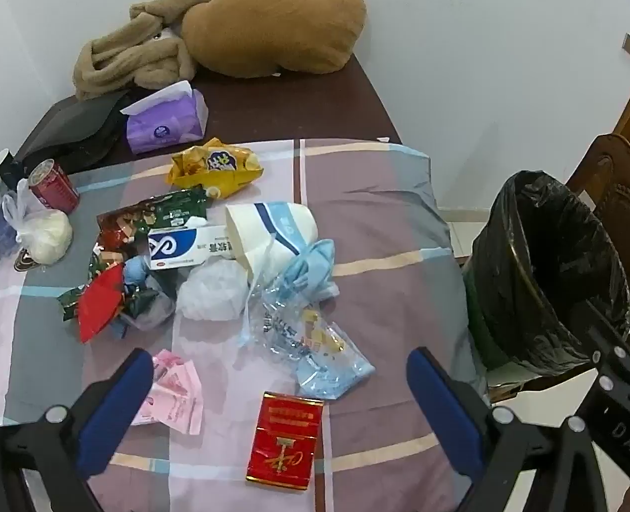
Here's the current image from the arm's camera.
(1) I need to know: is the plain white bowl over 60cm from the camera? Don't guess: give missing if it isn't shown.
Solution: missing
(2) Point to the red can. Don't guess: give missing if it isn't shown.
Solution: (x=54, y=187)
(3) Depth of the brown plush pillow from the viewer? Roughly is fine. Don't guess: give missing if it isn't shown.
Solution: 48cm
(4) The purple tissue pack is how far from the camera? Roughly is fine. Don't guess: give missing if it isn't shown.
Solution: 43cm
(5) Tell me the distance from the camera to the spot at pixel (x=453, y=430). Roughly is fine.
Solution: 8cm
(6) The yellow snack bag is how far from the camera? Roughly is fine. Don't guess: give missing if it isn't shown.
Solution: 38cm
